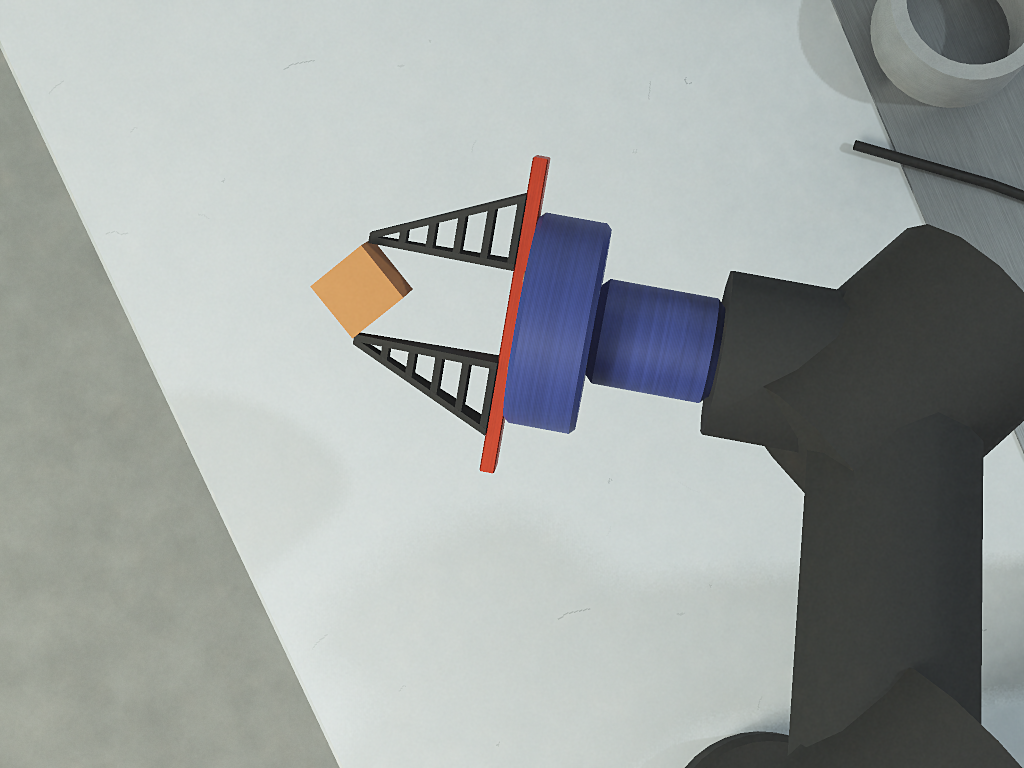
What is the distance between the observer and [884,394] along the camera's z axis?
58.9 centimetres

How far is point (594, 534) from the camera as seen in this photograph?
3.077 ft

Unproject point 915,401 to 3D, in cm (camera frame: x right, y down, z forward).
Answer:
(14.5, 0.6, 58.9)

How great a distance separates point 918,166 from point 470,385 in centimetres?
29.6

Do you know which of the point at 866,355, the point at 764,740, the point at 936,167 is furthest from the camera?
the point at 936,167

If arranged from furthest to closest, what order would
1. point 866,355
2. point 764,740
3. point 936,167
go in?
point 936,167, point 764,740, point 866,355

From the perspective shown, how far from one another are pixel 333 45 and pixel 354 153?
0.068 metres

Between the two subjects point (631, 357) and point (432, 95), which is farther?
point (432, 95)

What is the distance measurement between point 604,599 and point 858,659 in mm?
388

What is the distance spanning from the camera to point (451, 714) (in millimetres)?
918

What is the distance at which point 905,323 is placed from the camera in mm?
597

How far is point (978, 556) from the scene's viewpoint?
22.92 inches

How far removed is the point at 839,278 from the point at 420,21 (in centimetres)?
29.3

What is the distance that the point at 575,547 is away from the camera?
0.936m

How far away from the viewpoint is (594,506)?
941mm

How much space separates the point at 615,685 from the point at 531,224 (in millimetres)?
380

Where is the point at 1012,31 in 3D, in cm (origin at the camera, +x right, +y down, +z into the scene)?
(30.1, -21.2, 98.9)

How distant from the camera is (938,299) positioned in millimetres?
598

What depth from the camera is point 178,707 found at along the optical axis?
1592 millimetres

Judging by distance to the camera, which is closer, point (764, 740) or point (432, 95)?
point (764, 740)

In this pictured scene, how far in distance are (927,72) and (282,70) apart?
0.378 meters

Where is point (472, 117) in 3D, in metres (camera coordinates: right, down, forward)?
(-0.024, -0.159, 0.978)

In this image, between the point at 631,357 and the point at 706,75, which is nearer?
the point at 631,357
